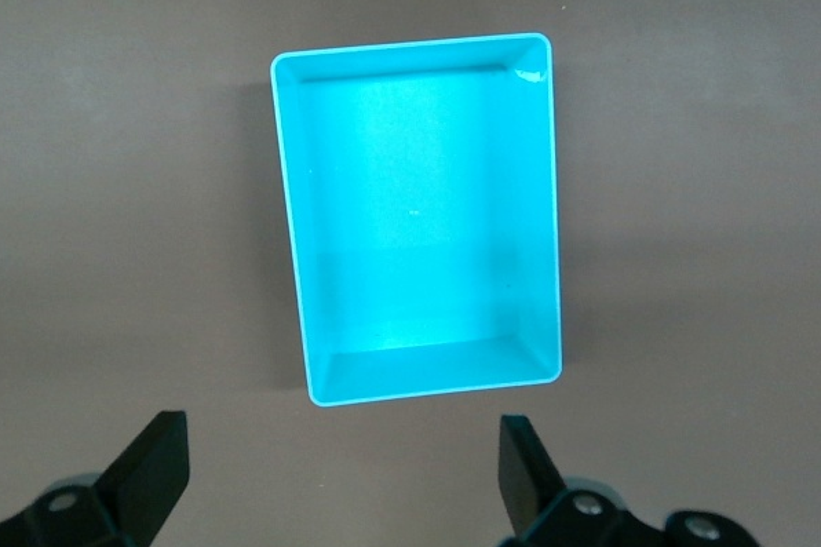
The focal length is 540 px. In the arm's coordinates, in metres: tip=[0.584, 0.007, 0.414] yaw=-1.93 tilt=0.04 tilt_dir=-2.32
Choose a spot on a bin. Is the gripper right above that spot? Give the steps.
Bin: at (533, 54)
Where the gripper would land: (353, 240)
Offset right in the image ≈ 0.159 m
Offset up in the image ≈ 0.173 m
Image right, in the arm's axes = (cos(yaw), sin(yaw)) = (cos(-1.93), sin(-1.93)) = (-0.352, -0.936)
Image up, in the arm's axes = (-sin(yaw), cos(yaw)) = (0.936, -0.352)
Move = offset right × image right + offset up × image up = 0.159 × (-0.352, -0.936) + 0.173 × (0.936, -0.352) = (0.106, -0.210) m
Goal = tip + move = (0.584, 0.007) + (0.106, -0.210) = (0.690, -0.203) m
Length of the move = √(0.106² + (-0.210)²) = 0.235 m
Lined up (within 0.02 m)? 0.235 ≥ 0.02, so no
